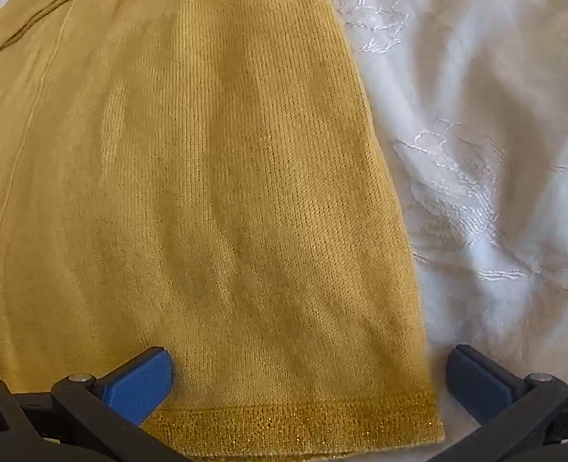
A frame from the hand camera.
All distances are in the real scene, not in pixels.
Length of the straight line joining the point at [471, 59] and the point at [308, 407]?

135mm

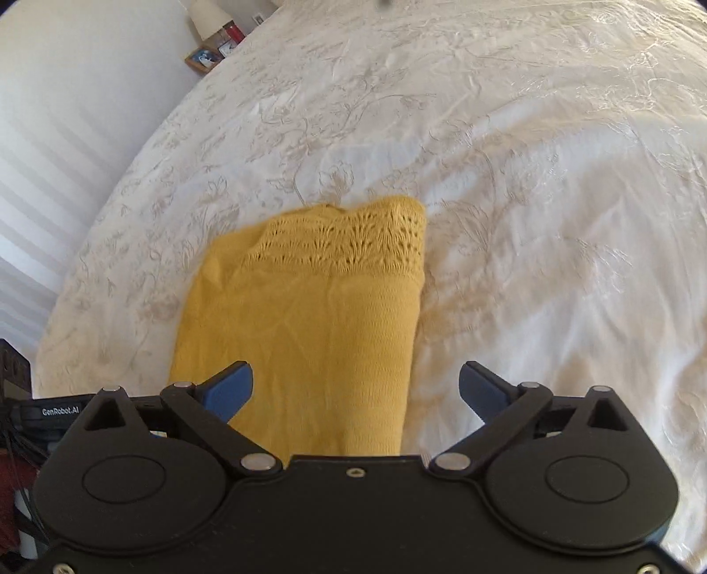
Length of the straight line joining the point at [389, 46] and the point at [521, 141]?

346mm

